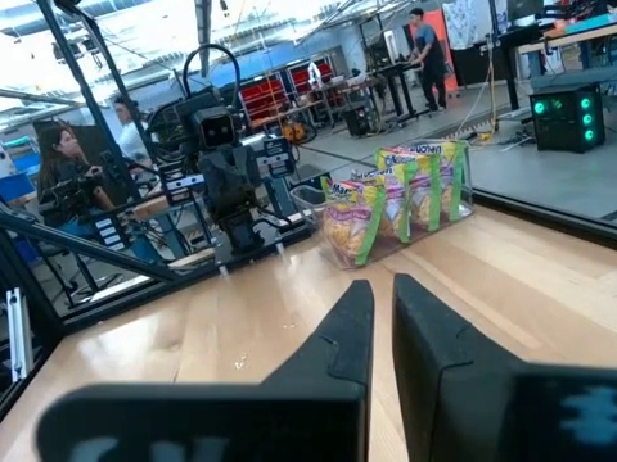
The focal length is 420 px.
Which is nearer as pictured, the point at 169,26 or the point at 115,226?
the point at 115,226

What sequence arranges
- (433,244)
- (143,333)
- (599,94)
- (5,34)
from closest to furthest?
(433,244) → (143,333) → (599,94) → (5,34)

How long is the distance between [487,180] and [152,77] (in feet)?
11.223

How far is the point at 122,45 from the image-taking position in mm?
4196

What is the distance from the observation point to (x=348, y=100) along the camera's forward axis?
4.988m

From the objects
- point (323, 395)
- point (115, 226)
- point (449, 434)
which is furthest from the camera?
point (115, 226)

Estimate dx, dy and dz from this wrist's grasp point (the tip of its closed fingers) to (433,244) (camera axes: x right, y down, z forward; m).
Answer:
(0.154, -0.001, 0.450)

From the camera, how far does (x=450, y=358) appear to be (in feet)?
0.208

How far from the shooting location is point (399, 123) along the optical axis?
15.942ft

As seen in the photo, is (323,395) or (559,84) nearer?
(323,395)

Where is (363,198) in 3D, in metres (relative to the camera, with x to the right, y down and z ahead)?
(0.077, -0.046, 0.583)

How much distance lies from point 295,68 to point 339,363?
5120 mm

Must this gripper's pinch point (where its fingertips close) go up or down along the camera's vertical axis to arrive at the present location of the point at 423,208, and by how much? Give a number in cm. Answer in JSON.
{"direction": "up", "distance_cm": 5.1}

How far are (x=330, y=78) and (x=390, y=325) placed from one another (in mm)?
5188

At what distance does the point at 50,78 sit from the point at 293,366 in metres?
4.960

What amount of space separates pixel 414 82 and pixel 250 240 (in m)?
4.822

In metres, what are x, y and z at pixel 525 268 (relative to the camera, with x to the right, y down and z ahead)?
(0.231, 0.040, 0.431)

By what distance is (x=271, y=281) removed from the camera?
24.88 inches

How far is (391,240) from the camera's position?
588 millimetres

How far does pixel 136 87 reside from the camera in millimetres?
4319

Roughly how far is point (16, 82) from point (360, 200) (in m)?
4.648

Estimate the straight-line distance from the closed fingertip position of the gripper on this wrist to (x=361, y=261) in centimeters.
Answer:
47.2

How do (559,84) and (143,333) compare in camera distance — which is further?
(559,84)

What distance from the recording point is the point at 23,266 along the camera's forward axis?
697 millimetres

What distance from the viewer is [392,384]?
1.136 ft

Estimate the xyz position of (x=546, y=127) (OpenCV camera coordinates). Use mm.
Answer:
(1957, -849, 3301)

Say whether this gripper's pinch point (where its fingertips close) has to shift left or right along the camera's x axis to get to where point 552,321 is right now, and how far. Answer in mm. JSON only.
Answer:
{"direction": "right", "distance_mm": 192}
